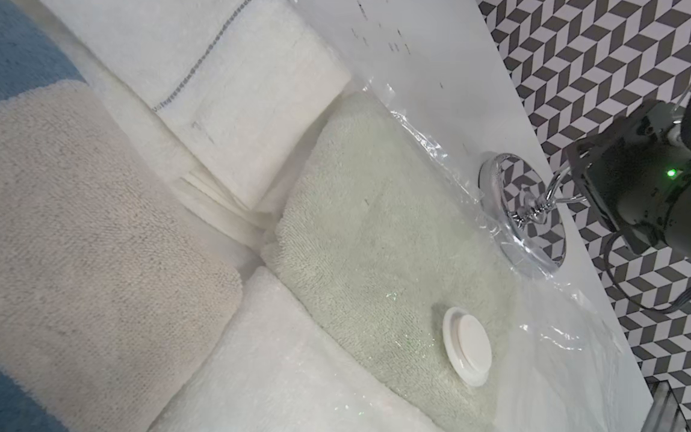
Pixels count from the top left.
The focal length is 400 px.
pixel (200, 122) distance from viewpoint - 23.5 cm
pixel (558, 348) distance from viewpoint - 43.3 cm
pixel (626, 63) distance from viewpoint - 60.8 cm
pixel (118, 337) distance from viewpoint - 15.5 cm
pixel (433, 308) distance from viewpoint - 28.4 cm
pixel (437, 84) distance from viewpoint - 51.8 cm
